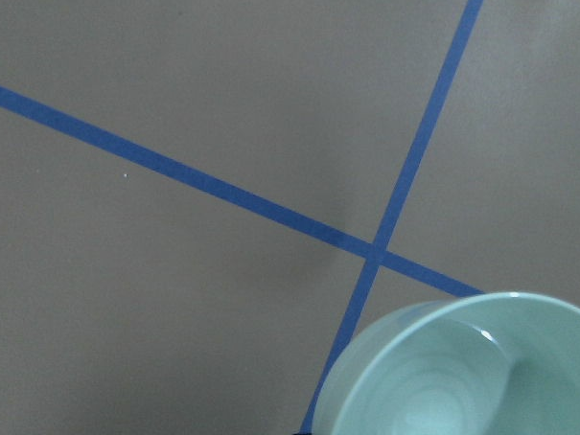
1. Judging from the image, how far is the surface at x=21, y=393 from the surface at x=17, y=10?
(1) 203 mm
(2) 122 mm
1
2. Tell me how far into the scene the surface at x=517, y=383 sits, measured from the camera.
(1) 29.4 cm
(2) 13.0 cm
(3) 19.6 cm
3
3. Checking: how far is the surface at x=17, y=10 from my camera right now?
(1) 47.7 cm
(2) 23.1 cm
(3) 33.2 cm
2
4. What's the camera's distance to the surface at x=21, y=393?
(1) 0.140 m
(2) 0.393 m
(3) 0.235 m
3
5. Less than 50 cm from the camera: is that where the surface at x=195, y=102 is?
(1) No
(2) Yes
2
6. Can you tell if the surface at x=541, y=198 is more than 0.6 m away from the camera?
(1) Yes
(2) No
2
